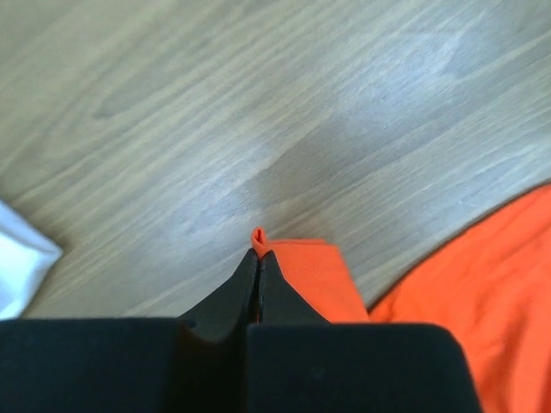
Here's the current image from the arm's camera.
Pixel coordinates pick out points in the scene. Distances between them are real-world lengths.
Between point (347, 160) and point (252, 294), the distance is 14.6 cm.
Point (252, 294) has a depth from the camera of 9.9 cm.
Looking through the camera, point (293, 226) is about 23.3 cm away.
